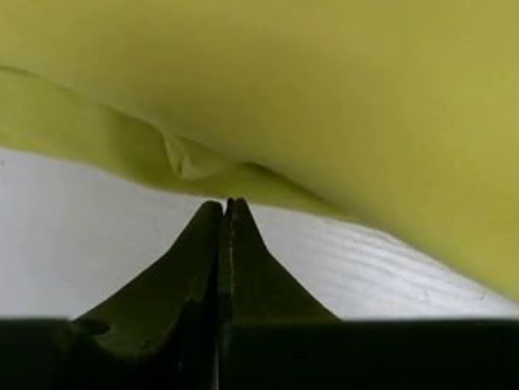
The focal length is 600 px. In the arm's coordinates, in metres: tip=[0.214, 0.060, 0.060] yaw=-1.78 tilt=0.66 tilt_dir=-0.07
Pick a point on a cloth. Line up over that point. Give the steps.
Cloth: at (404, 0)
Going straight down, the gripper lands at: (242, 176)
Gap right in the picture ≈ 0.045 m
Gap up in the picture ≈ 0.051 m
Picture right, in the arm's axes = (cos(yaw), sin(yaw)) = (cos(-1.78), sin(-1.78)) = (-0.208, -0.978)
Picture up, in the arm's axes = (-sin(yaw), cos(yaw)) = (0.978, -0.208)
Move = gap right · picture right + gap up · picture up = 0.045 · (-0.208, -0.978) + 0.051 · (0.978, -0.208) = (0.041, -0.055) m
Goal = tip + move = (0.214, 0.060) + (0.041, -0.055) = (0.255, 0.005) m
Distance to move = √(0.041² + (-0.055)²) = 0.069 m
Lined up before moving (within 0.02 m)? 0.069 ≥ 0.02, so no
